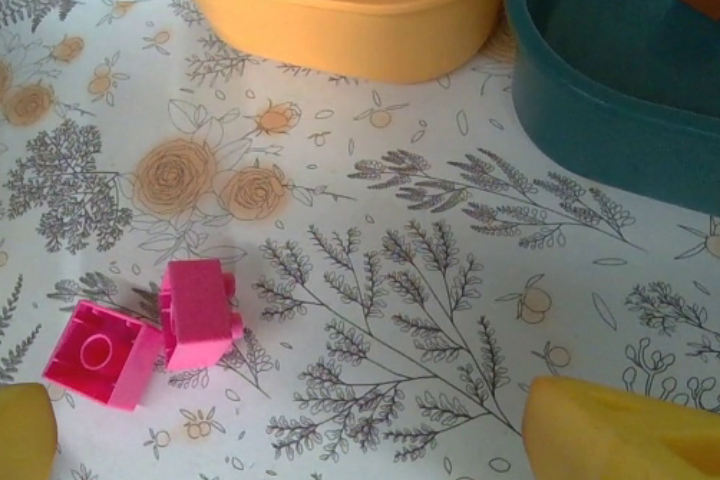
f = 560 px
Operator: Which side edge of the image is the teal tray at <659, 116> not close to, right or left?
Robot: left
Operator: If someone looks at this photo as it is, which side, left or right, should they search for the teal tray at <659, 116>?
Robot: right
